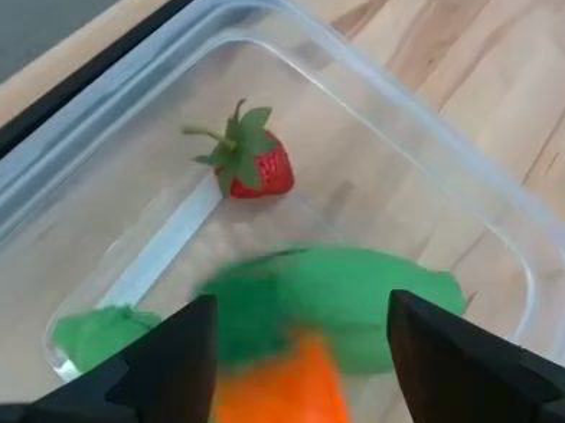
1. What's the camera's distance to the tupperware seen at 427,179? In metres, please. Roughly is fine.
0.25 m
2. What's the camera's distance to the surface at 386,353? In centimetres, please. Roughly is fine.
16 cm
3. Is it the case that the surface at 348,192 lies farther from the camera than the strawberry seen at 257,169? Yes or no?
yes
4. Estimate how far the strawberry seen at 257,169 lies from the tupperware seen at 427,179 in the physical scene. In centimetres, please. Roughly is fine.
11 cm
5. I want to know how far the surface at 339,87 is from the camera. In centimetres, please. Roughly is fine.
25 cm
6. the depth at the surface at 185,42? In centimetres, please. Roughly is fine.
16 cm
